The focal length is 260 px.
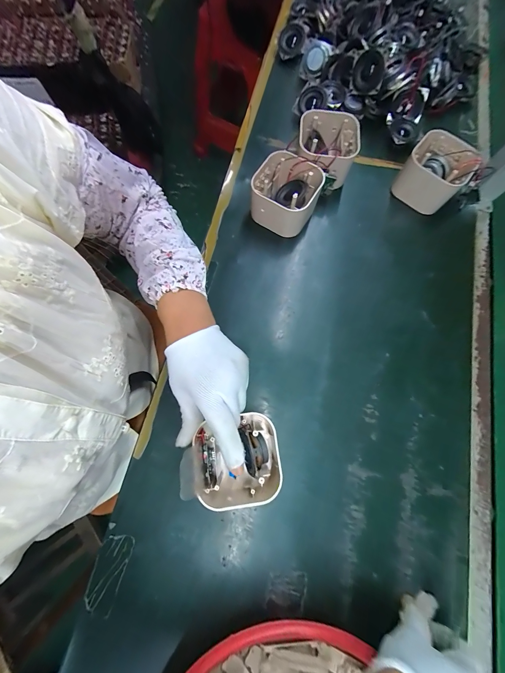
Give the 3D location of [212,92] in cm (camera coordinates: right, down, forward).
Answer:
(-16.5, -101.5, 109.0)

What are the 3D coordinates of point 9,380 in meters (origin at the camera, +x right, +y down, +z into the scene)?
(-0.168, 0.031, 0.181)

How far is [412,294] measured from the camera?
0.388 meters

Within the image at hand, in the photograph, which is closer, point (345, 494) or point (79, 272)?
point (79, 272)

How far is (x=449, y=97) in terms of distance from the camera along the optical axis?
0.465m

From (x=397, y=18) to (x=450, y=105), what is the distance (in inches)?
6.85

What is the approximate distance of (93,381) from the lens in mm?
241

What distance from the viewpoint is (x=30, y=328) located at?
0.641 feet

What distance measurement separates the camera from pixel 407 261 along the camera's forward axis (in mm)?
395

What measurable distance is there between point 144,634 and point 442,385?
468mm

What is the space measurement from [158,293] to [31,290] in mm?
126

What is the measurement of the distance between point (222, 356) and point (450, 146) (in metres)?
0.460

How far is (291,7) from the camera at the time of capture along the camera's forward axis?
541 millimetres

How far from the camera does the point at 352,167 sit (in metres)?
0.457

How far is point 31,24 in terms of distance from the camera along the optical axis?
103.7cm

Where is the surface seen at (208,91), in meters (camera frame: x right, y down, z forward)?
(-0.188, -1.040, 1.115)

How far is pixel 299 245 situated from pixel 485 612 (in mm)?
505

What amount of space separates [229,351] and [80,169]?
0.741ft

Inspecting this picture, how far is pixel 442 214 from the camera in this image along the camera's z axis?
1.408ft

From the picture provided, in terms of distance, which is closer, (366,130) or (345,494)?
(345,494)

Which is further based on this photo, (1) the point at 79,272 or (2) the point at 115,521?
(2) the point at 115,521

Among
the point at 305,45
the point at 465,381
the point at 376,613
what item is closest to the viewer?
the point at 376,613

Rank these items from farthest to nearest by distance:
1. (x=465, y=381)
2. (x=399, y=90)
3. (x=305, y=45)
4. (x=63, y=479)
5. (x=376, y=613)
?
(x=305, y=45)
(x=399, y=90)
(x=465, y=381)
(x=376, y=613)
(x=63, y=479)
